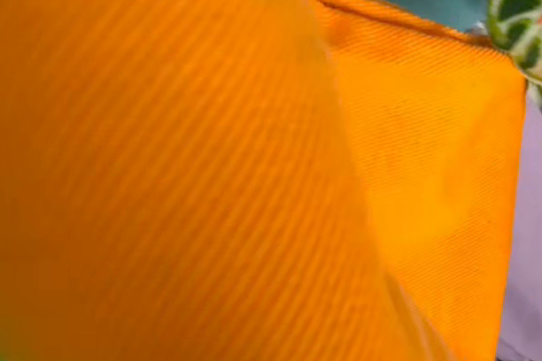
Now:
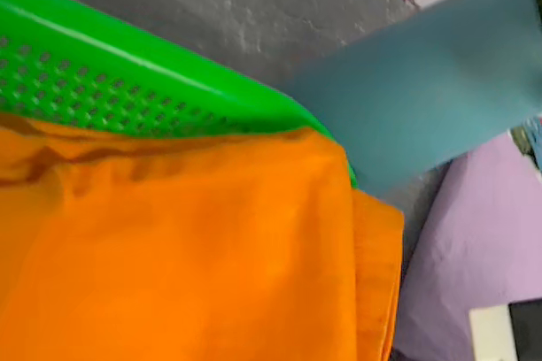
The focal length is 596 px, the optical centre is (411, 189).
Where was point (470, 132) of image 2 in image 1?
hidden
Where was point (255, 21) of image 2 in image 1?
out of view
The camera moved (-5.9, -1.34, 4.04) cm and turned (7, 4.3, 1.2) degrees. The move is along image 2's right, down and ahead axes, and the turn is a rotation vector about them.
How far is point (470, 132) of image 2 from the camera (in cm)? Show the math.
In image 1: hidden, so can't triangulate
Depth by eye ≈ 34.2 cm
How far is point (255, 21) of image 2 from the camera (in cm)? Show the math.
In image 1: out of view, so can't triangulate
Depth by eye ≈ 44.6 cm
